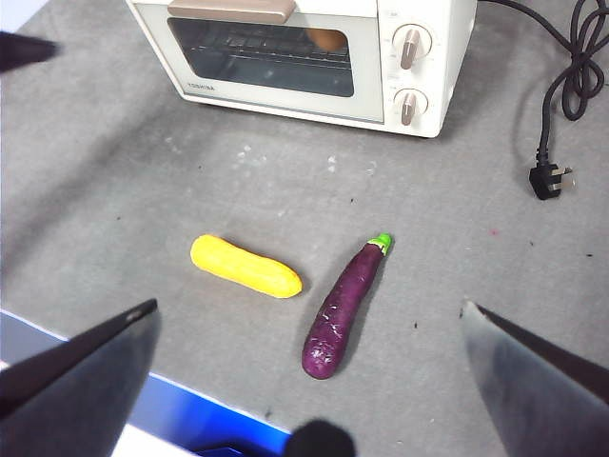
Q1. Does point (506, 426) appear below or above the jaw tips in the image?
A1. In the image, point (506, 426) is below the jaw tips.

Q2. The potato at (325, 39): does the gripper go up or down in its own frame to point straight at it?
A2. Move up.

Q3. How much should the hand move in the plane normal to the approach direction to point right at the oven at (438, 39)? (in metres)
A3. Shift 0.114 m right and 0.089 m up.

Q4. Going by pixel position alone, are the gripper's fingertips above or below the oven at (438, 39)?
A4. The gripper's fingertips appear below the oven at (438, 39) in the image.

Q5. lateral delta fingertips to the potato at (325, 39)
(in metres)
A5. It's 0.015 m right.

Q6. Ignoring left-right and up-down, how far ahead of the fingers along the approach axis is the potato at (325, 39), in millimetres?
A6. That'd be 357 mm.

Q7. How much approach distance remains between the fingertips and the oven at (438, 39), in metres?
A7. 0.307 m more.

